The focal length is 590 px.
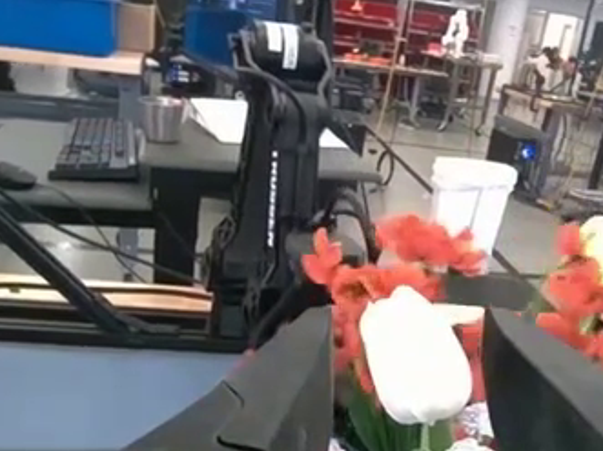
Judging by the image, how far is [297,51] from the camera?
55.8cm

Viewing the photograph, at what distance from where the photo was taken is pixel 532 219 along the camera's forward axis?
170.44 inches

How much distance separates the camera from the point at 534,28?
4833 mm

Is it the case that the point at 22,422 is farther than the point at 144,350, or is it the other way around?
the point at 144,350

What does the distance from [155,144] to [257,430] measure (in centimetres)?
112.6

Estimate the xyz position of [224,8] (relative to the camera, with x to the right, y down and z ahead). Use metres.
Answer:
(-0.152, -0.442, 1.219)

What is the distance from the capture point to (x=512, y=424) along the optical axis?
0.279ft

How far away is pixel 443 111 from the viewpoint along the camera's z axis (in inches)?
206.41

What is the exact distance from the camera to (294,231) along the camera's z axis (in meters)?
0.539

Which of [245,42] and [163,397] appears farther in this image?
[163,397]

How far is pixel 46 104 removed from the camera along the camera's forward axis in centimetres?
271.7

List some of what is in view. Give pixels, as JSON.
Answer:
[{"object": "white tulip", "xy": [414, 353]}]

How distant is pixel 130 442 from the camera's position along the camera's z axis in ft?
1.941

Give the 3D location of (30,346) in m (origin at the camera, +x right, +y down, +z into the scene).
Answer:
(-0.322, 0.145, 0.729)

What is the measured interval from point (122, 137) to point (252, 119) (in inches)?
32.75

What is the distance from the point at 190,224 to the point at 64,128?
0.505 m

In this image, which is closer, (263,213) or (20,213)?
(263,213)

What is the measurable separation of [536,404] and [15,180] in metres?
1.080
